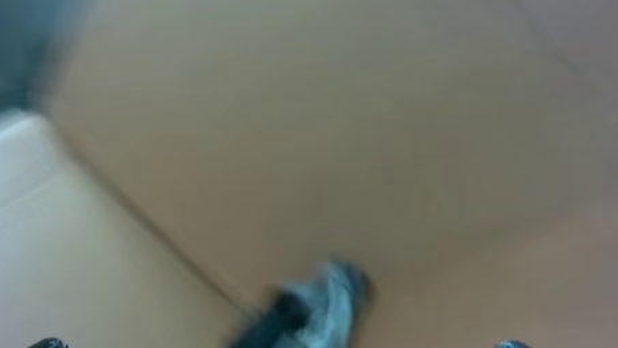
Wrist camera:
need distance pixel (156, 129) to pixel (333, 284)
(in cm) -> Roughly 46.7 centimetres.
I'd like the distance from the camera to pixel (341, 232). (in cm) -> Roughly 80.4 centimetres.
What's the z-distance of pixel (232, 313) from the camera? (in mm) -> Roughly 1139 millimetres.
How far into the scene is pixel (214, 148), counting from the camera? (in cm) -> Roughly 84.7 centimetres.
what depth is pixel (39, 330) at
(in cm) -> Roughly 89.2 centimetres.
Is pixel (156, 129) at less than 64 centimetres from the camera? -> No.
